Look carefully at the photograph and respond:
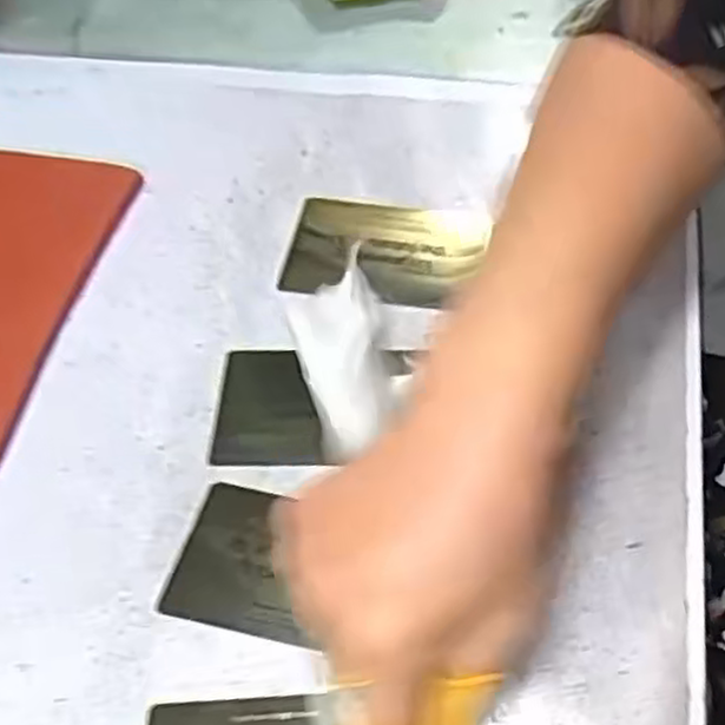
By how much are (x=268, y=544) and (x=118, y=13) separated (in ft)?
1.075

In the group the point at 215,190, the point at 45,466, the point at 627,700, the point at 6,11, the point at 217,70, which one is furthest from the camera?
the point at 6,11

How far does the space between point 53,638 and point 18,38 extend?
335 millimetres

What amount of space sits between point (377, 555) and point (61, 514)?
0.159 m

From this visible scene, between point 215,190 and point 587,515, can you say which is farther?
point 215,190

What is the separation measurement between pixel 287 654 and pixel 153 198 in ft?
0.748

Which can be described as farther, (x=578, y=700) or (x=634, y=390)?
(x=634, y=390)

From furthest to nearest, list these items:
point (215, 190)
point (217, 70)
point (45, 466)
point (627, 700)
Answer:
point (217, 70) > point (215, 190) > point (45, 466) > point (627, 700)

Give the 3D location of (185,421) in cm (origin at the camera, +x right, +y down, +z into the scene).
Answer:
(-6.6, 2.6, 36.3)

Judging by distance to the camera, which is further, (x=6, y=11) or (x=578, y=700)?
(x=6, y=11)

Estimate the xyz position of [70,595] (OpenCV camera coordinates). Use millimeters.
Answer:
(-101, 86, 330)

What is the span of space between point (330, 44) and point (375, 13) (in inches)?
1.21

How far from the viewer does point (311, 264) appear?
1.315ft

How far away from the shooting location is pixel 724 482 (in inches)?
17.32

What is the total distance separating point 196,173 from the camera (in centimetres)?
43.4

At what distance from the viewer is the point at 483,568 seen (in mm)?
233

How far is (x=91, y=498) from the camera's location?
1.148 feet

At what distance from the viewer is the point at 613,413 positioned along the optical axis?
0.327 meters

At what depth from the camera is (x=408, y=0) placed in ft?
1.613

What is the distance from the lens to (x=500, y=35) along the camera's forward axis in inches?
18.36

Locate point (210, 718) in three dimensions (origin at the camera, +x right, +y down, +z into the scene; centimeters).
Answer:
(-5.0, 12.1, 29.3)

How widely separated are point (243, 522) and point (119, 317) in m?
0.117

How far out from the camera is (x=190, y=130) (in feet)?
1.493
